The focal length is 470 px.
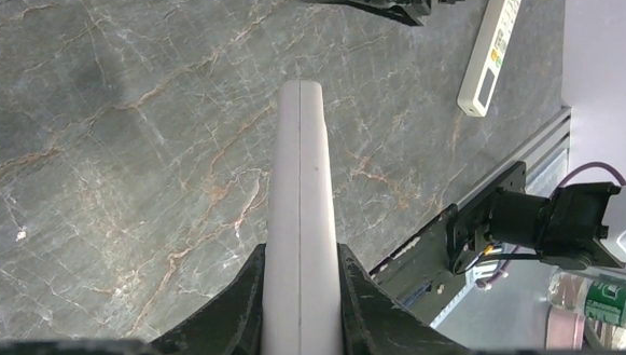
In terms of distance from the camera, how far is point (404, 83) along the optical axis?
0.408m

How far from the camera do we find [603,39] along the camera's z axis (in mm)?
676

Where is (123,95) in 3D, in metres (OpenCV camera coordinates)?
(-0.095, -0.041, 0.233)

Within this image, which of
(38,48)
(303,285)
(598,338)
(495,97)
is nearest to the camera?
(303,285)

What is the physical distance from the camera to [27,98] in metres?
0.203

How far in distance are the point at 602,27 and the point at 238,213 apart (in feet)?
2.100

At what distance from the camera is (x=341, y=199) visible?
370mm

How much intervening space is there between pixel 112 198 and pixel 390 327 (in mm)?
195

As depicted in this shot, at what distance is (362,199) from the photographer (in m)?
0.391

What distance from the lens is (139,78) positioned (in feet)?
0.781

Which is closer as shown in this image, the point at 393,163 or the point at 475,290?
the point at 393,163

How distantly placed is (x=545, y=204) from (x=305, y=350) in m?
0.509

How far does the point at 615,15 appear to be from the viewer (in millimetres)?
656

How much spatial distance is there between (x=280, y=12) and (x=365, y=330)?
0.256m

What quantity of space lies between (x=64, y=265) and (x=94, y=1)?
0.415ft

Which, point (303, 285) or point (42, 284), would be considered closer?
point (303, 285)

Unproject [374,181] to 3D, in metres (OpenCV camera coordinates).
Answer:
(0.052, 0.004, 0.399)

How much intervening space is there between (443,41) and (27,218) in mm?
374

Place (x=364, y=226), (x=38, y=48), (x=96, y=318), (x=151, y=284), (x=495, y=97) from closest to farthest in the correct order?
(x=38, y=48), (x=96, y=318), (x=151, y=284), (x=364, y=226), (x=495, y=97)

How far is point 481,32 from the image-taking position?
48.8cm

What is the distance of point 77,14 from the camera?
0.213m

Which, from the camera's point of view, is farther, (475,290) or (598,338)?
(598,338)

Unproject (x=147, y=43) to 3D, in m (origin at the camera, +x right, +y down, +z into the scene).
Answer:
(-0.085, -0.068, 0.238)
